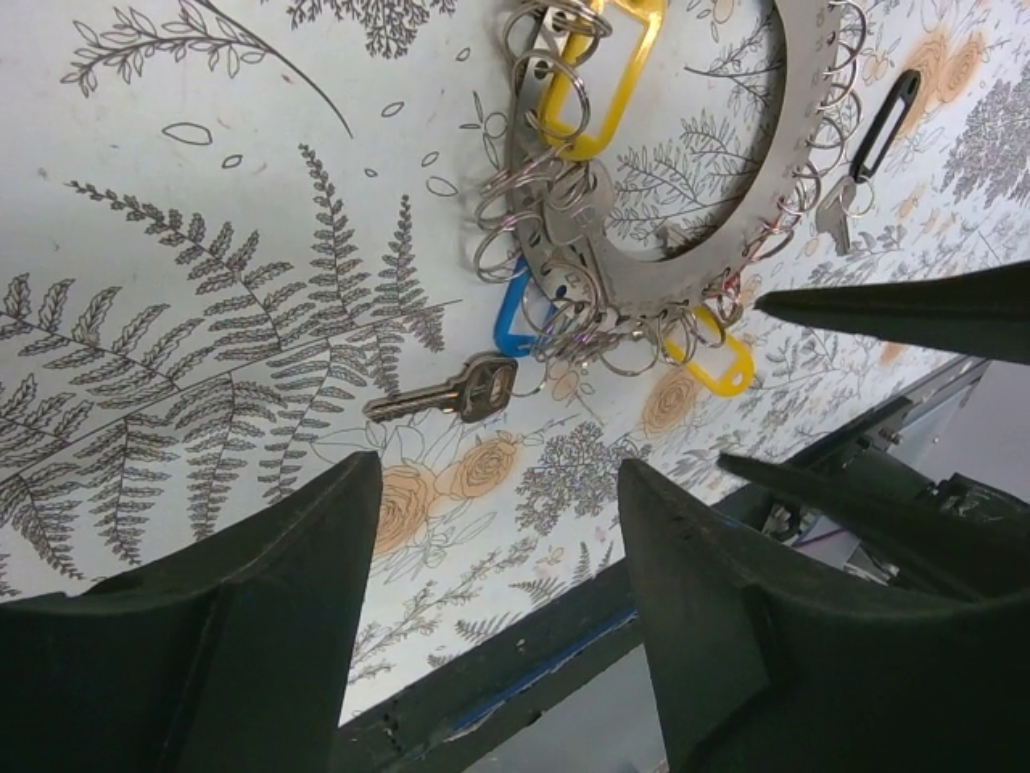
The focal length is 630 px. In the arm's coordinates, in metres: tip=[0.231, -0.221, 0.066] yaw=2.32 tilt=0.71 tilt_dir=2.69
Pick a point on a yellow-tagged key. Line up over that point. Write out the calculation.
Yellow-tagged key: pixel (623, 52)
Going straight down, the gripper lands at: (390, 373)
Gap right in the image ≈ 0.079 m
Gap up in the image ≈ 0.076 m
Image right, in the arm's axes = (cos(yaw), sin(yaw)) = (cos(2.32), sin(2.32)) = (-0.681, 0.732)
Image up, in the arm's axes = (-sin(yaw), cos(yaw)) = (-0.732, -0.681)
Move = gap right × image right + gap up × image up = 0.079 × (-0.681, 0.732) + 0.076 × (-0.732, -0.681) = (-0.109, 0.006) m
New position = tip + move = (0.231, -0.221) + (-0.109, 0.006) = (0.122, -0.215) m
Distance to move = √((-0.109)² + 0.006²) = 0.109 m
Lined up before moving (within 0.02 m)? 0.109 ≥ 0.02, so no
